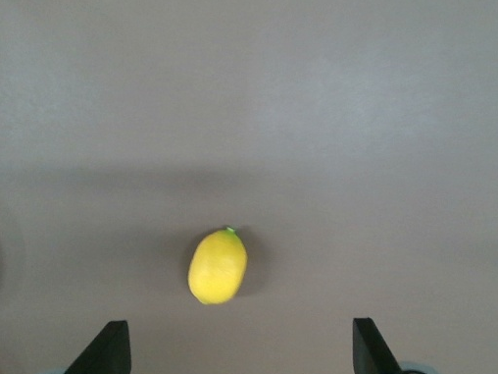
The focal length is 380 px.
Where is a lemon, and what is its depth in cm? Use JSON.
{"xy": [220, 258], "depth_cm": 41.9}
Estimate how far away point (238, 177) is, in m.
0.46
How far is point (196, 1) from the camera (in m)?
0.44
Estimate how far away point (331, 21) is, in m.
0.43
